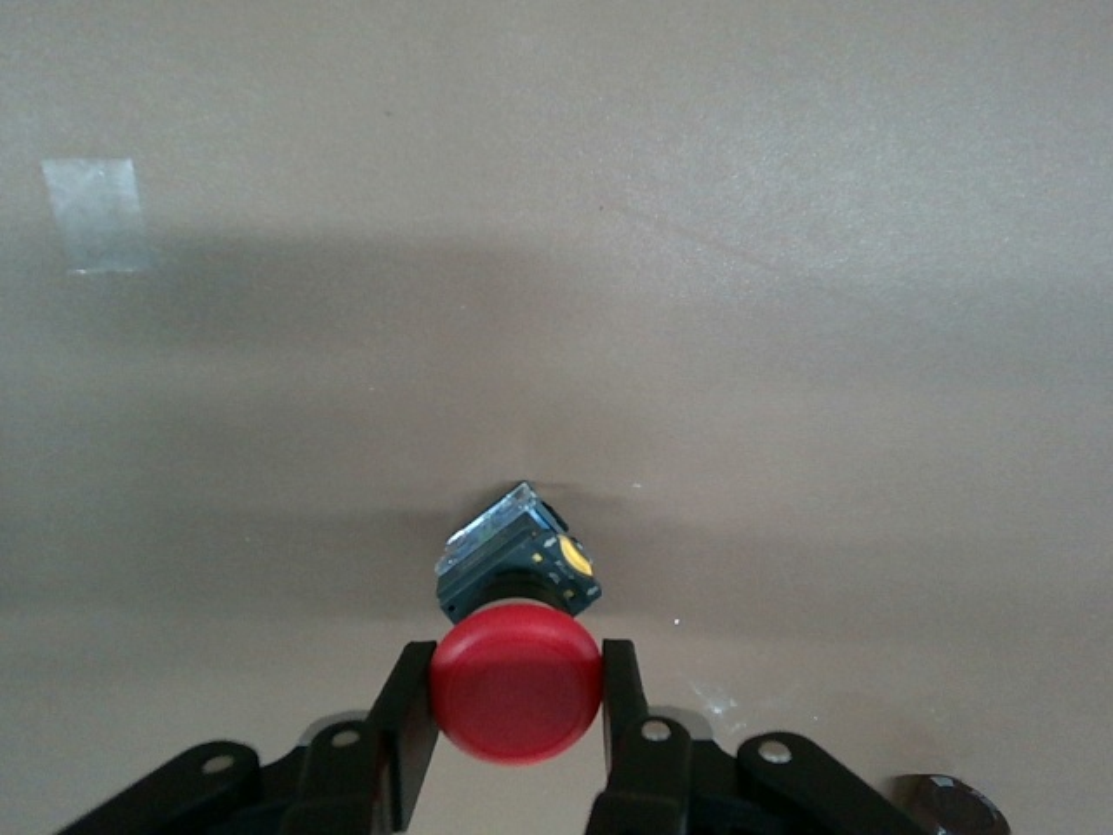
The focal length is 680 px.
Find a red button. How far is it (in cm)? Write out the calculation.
Pixel: (515, 677)
Endpoints: (432, 684), (600, 684)
Apparent size = 600 - 432 = 168 px
Real size ~ 3.6 cm
Distance from the camera = focal length * real size / apparent size = 680 * 3.6 / 168 = 14.6 cm
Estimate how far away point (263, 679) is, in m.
0.23
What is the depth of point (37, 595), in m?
0.21
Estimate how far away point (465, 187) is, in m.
0.19
